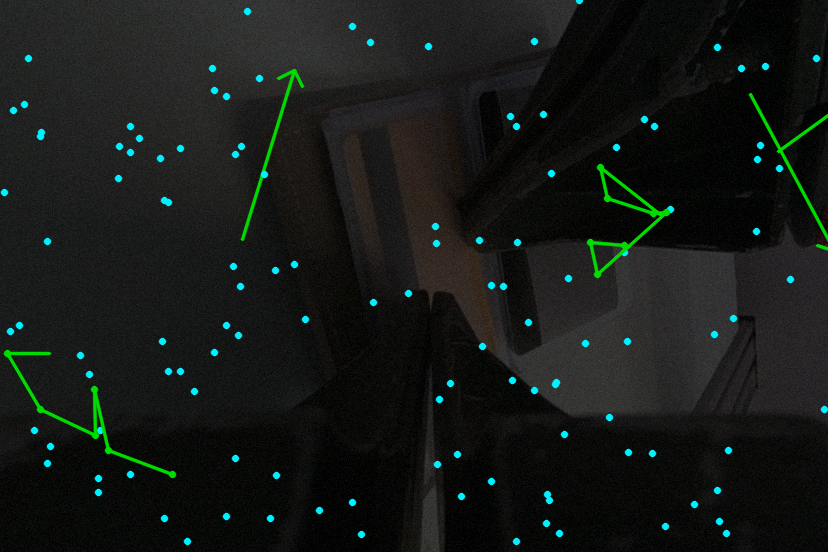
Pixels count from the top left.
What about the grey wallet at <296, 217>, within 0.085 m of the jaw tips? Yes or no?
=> yes
